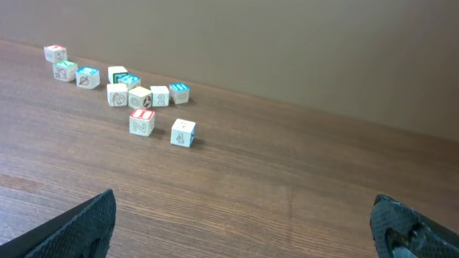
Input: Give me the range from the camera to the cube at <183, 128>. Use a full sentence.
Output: From where the picture was taken, the cube at <183, 128> is about 40 cm away.
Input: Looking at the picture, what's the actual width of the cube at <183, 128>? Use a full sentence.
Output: The cube at <183, 128> measures 3 cm across.
